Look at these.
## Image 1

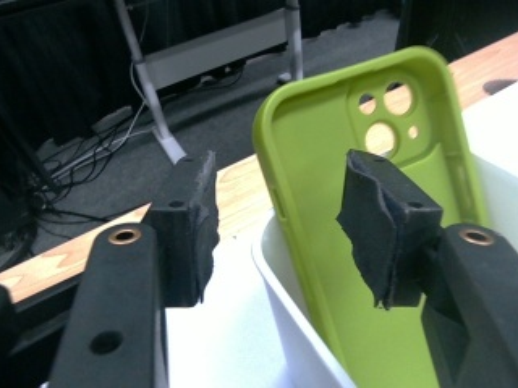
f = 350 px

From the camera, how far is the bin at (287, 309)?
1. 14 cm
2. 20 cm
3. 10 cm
3. 10 cm
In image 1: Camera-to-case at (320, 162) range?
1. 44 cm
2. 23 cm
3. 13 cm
3. 13 cm
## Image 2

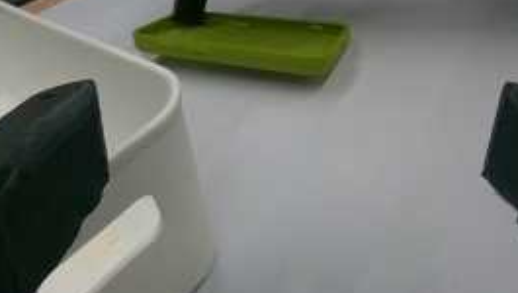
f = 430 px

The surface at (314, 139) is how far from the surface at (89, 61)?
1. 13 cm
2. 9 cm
1. 13 cm
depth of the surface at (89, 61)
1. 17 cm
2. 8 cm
1. 17 cm
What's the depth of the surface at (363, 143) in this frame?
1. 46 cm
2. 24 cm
2. 24 cm
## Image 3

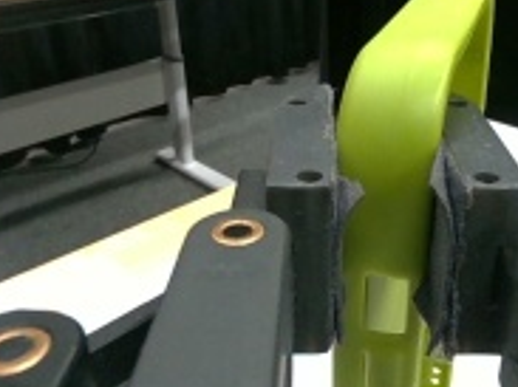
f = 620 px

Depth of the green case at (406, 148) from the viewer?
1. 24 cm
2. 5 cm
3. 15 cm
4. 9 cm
4. 9 cm
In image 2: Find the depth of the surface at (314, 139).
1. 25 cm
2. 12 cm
1. 25 cm
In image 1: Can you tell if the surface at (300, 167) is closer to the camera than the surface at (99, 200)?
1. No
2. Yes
2. Yes
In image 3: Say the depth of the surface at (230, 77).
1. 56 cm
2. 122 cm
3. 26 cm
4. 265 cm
4. 265 cm
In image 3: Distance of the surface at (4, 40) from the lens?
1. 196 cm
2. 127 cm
1. 196 cm
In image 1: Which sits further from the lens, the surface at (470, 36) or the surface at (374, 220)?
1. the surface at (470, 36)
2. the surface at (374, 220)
1. the surface at (470, 36)
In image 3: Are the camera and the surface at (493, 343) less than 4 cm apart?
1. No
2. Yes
1. No
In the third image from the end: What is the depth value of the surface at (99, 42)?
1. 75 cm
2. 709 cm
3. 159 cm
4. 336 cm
3. 159 cm
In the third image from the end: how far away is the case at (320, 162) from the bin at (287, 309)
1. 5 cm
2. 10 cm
1. 5 cm
